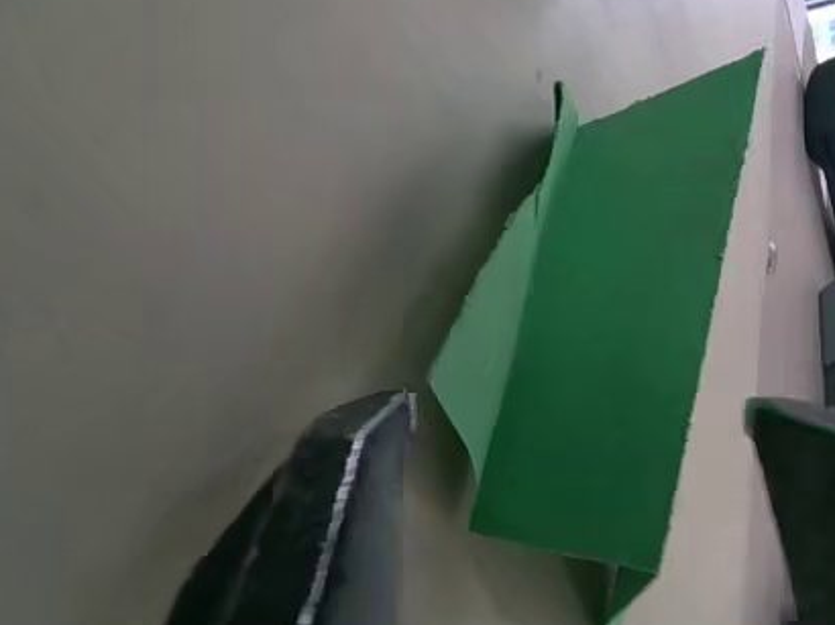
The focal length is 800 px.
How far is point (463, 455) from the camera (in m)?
0.13
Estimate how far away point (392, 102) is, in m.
0.12
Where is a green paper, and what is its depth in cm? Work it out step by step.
Position in the image: (567, 369)
Edge pixels: (463, 313), (702, 363)
Span in pixels = √((702 − 463)² + (363 − 313)²) = 244 px
Physical span ≈ 4.0 cm
Depth = focal length × physical span ÷ span in pixels = 800 × 4.0 ÷ 244 = 13.1 cm
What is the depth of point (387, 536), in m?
0.08
